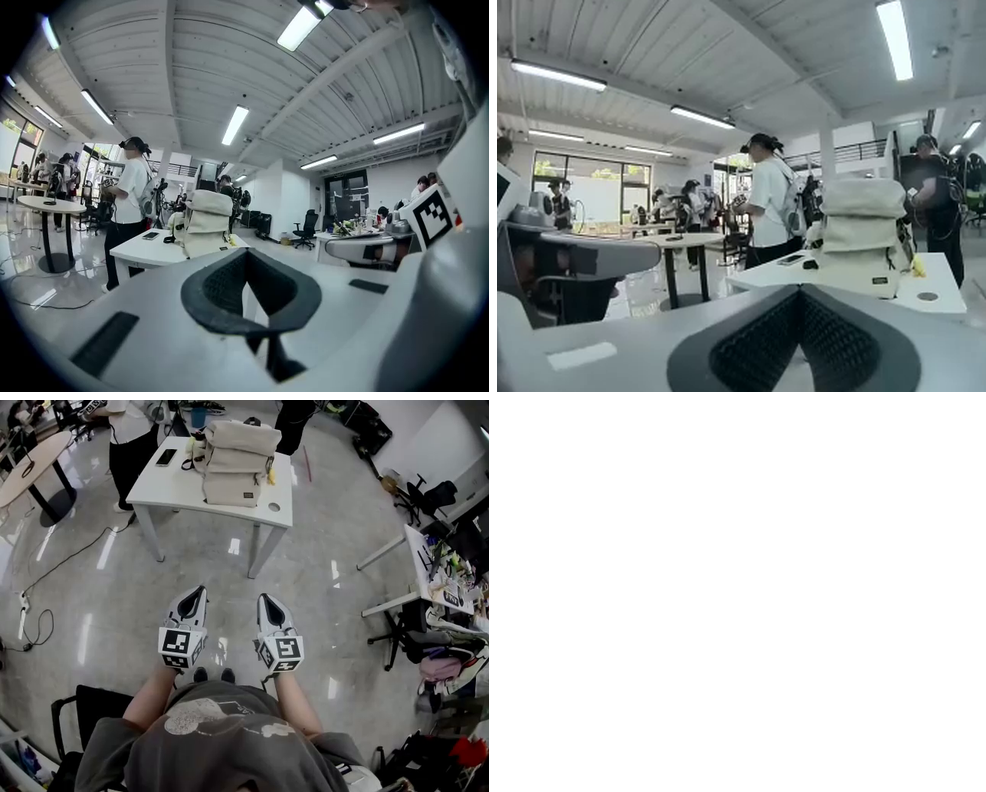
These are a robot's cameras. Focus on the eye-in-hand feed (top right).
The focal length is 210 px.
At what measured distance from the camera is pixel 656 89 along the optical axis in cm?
303.7

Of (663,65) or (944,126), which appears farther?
(944,126)

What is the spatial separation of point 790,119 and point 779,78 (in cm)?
142.7

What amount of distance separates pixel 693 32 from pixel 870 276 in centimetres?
261.7

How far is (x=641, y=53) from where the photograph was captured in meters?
2.238

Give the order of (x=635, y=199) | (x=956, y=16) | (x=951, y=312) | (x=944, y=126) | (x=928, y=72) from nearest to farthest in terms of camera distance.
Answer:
1. (x=951, y=312)
2. (x=956, y=16)
3. (x=928, y=72)
4. (x=944, y=126)
5. (x=635, y=199)

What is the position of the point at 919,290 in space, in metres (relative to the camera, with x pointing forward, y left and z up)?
(0.420, -0.480, -0.287)

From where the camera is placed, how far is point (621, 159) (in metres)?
5.348

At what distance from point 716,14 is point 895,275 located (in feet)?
7.389

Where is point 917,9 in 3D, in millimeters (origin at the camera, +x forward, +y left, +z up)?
(1055, -1554, 1850)

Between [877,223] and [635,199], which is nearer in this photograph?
[877,223]

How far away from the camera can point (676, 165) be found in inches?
219.60

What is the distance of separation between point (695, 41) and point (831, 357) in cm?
274.7

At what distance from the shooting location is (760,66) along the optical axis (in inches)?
96.84

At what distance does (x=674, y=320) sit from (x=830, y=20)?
8.168 ft

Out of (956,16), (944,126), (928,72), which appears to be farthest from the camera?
(944,126)

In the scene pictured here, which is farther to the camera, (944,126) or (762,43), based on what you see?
(944,126)

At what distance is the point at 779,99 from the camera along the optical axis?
324.3cm

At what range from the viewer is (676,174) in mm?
5558

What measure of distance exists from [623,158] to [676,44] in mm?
4036

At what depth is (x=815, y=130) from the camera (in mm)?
3999

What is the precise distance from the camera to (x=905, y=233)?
1.923 feet

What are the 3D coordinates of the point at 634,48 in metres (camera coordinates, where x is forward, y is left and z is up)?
(2.147, 1.381, 1.686)
